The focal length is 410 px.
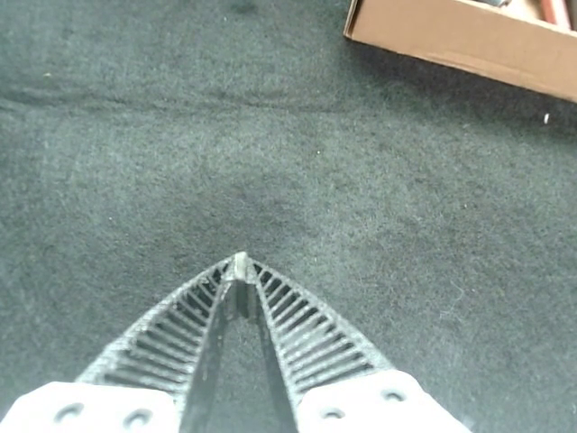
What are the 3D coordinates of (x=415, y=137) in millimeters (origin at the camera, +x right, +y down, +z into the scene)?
(60, -32, 182)

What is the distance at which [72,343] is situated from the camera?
14.1 cm

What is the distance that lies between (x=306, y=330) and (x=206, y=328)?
0.081 feet

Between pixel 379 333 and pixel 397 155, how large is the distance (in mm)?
75

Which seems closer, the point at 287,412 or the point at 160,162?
the point at 287,412

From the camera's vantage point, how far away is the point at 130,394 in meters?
0.077

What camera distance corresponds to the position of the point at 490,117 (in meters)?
0.190

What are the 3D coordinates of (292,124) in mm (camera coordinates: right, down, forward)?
(5, -37, 177)

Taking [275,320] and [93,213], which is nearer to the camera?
[275,320]

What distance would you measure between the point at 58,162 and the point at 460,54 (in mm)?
178

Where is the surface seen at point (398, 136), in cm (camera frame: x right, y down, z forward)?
(5.2, -3.2, 18.1)

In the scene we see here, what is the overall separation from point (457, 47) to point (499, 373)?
5.41 inches

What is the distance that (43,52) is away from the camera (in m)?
0.174

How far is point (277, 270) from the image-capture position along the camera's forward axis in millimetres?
157

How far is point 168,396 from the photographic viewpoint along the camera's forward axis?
8.0 cm

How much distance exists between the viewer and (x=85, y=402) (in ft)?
0.250

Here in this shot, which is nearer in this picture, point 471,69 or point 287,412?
point 287,412

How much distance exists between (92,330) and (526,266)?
0.171 m

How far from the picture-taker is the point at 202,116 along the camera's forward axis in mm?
173

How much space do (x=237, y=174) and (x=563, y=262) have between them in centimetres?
14.2

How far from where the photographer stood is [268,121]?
0.577 feet
